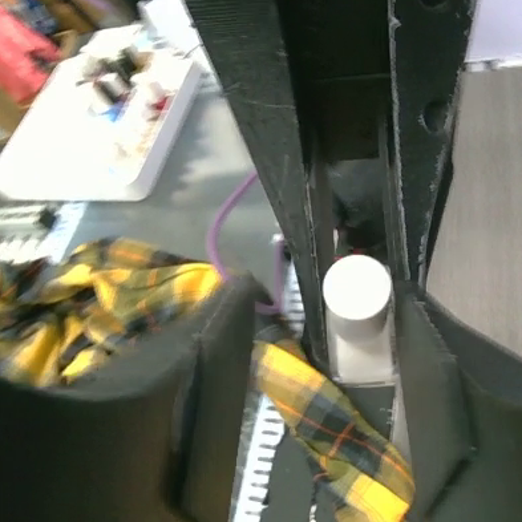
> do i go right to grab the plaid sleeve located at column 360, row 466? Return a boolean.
true
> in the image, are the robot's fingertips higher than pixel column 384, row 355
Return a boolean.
True.
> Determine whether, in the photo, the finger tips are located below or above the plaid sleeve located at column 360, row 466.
Above.
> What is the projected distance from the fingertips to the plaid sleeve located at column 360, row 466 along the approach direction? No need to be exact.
Roughly 3 cm.
